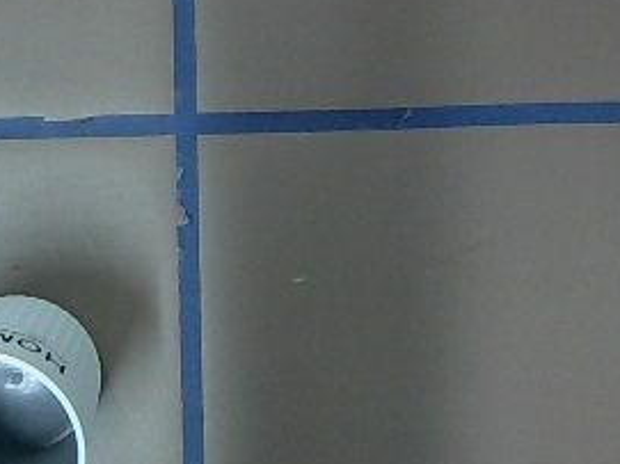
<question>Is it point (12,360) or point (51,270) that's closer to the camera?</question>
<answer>point (12,360)</answer>
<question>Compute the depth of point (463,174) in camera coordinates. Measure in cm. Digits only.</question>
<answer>49.6</answer>
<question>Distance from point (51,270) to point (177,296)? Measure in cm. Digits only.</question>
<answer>5.9</answer>
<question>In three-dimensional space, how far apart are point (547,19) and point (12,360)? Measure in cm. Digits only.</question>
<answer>27.9</answer>
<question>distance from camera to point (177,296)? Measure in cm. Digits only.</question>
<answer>49.3</answer>
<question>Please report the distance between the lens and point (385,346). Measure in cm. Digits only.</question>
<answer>50.7</answer>
